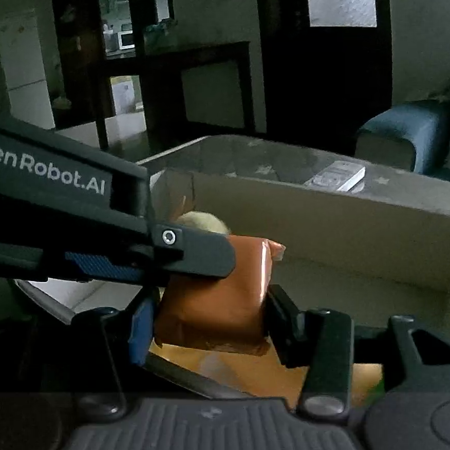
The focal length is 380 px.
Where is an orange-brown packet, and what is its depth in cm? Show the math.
Pixel: (217, 298)
Edge pixels: (168, 284), (263, 300)
Size in the image = sqrt((263 - 168)**2 + (300 - 284)**2) = 96 px
Physical size ~ 3.3 cm
Distance from the camera = focal length * physical size / size in the image = 380 * 3.3 / 96 = 13.1 cm
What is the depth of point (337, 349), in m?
0.073
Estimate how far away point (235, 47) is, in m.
2.331
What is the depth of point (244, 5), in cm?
221.9
